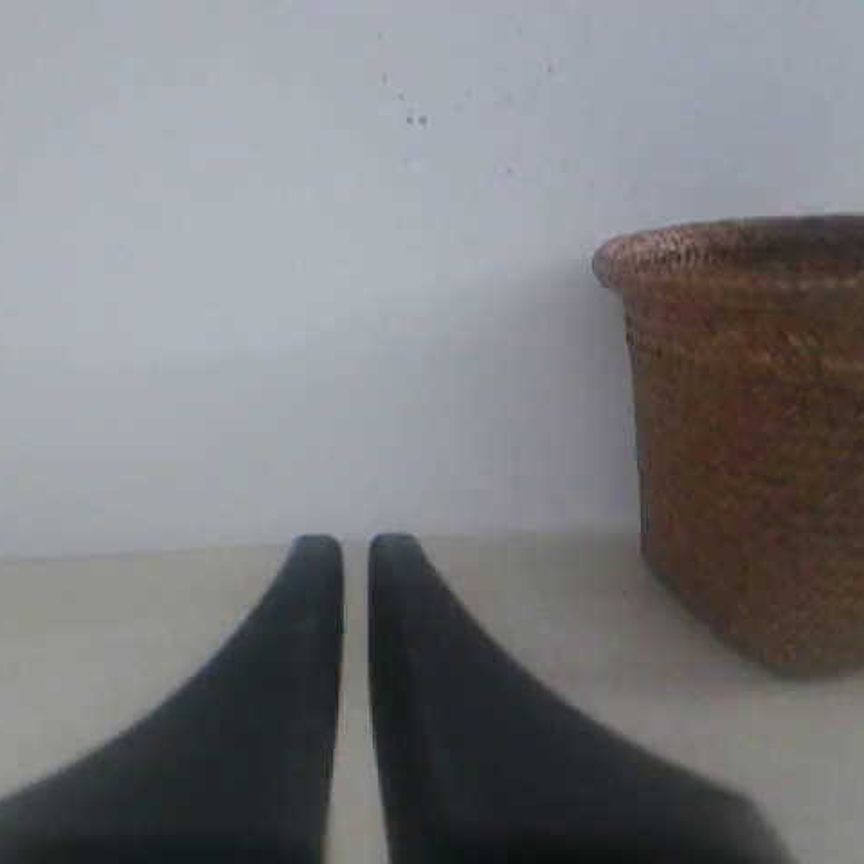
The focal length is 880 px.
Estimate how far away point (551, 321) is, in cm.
64.8
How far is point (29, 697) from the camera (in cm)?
52.9
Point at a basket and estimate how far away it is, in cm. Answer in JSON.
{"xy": [787, 432], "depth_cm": 46.1}
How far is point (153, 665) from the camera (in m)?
0.56
